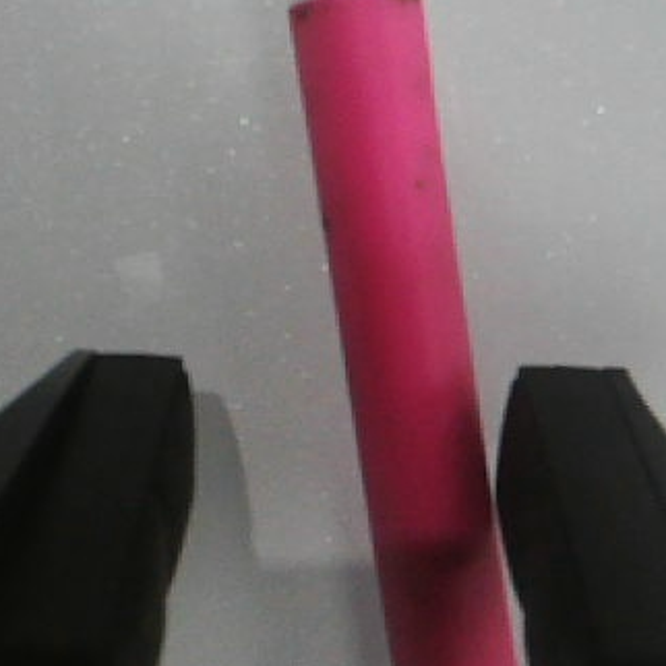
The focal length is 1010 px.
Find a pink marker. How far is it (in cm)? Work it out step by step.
Location: (358, 17)
Edge pixels: (347, 355), (468, 338)
Size in pixels = sqrt((468 - 347)**2 + (355 - 338)**2) = 122 px
Real size ~ 1.3 cm
Depth = focal length * real size / size in pixels = 1010 * 1.3 / 122 = 10.8 cm
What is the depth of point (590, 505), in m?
0.088
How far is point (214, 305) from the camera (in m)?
0.130
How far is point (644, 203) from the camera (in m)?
0.129
